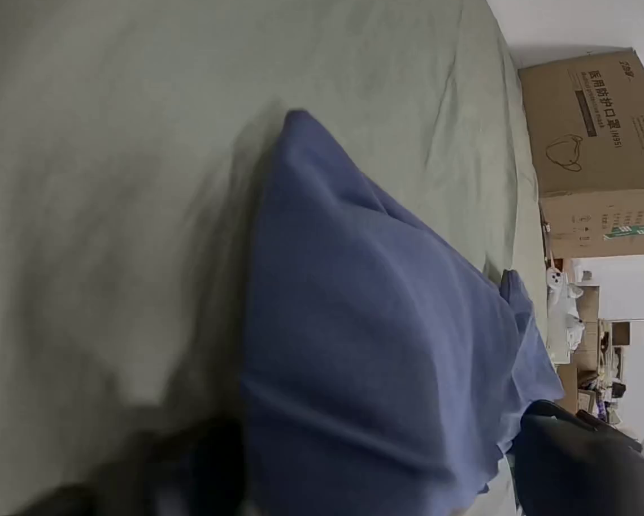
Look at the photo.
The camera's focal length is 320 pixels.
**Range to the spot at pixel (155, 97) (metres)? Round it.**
0.08

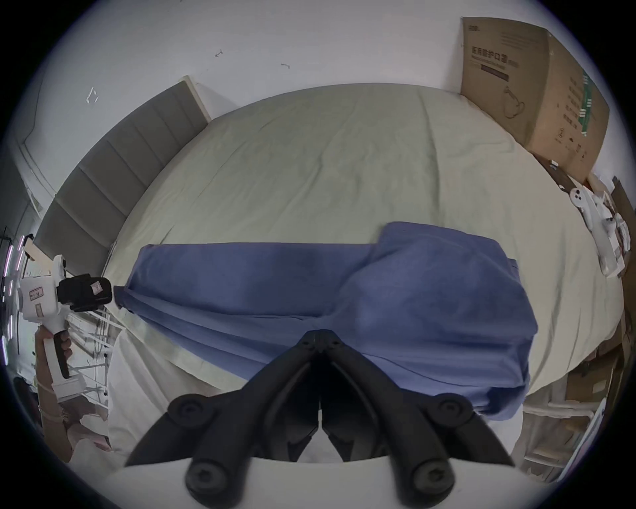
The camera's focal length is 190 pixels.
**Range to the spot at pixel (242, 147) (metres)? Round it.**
0.44

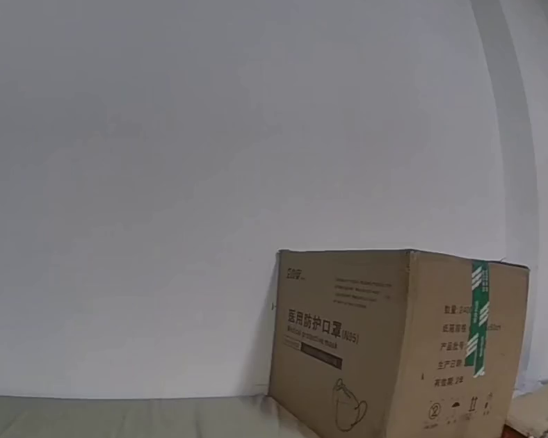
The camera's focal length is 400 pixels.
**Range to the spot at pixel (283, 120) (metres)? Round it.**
1.39

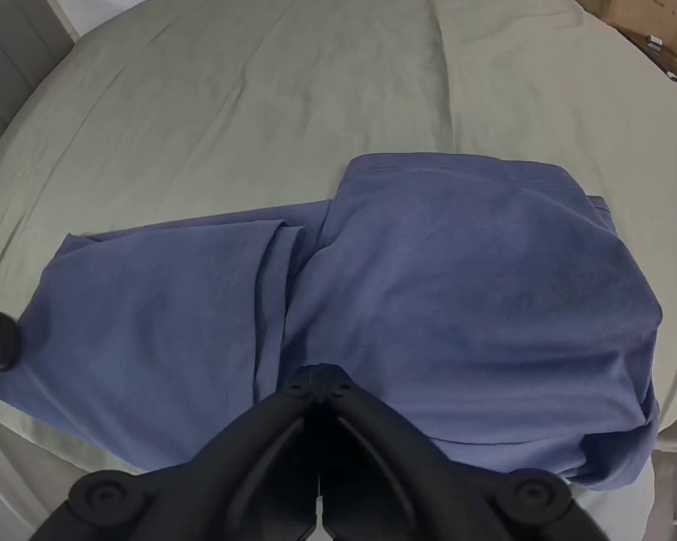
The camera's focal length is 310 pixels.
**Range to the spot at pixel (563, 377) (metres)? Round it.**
0.12

